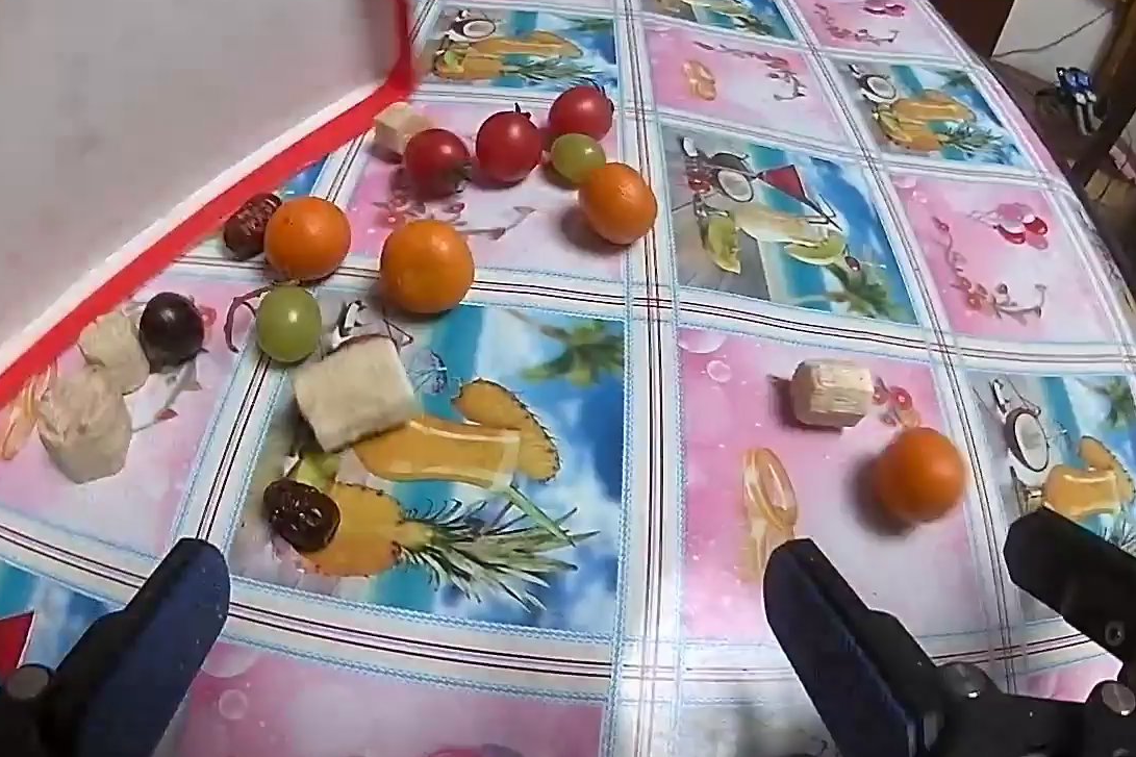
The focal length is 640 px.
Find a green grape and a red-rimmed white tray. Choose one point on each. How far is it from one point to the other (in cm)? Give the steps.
Green grape: at (287, 317), depth: about 21.5 cm
Red-rimmed white tray: at (131, 16), depth: about 19.3 cm
Difference across the image: about 13.7 cm
Depth difference = 21.5 - 19.3 = 2.2 cm
Total distance = sqrt(difference across the image^2 + depth difference^2) = sqrt(13.7^2 + 2.2^2) = 13.9 cm
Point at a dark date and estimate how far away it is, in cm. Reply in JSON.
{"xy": [299, 514], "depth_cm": 18.1}
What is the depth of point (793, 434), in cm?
21.6
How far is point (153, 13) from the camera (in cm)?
20.0
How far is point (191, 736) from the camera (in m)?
0.149
